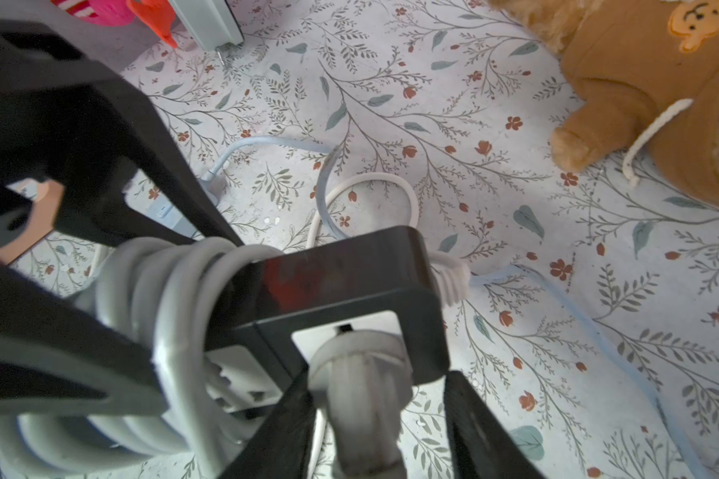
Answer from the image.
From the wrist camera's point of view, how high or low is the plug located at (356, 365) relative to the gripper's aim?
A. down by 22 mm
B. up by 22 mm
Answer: B
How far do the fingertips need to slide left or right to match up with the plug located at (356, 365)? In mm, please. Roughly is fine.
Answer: left by 7 mm
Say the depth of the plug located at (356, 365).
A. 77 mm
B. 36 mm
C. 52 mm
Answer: A
